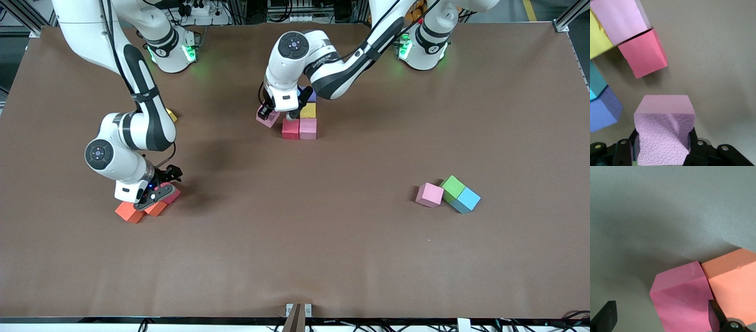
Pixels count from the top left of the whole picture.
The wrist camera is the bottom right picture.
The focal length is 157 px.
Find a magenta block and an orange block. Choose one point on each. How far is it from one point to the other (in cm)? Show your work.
Magenta block: at (682, 303), depth: about 15.6 cm
Orange block: at (740, 283), depth: about 15.0 cm
Difference across the image: about 6.0 cm
Depth difference = 15.6 - 15.0 = 0.6 cm
Straight-line distance = sqrt(difference across the image^2 + depth difference^2) = sqrt(6.0^2 + 0.6^2) = 6.0 cm
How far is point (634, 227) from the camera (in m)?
0.204
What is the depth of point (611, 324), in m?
0.137
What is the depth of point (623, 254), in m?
0.211
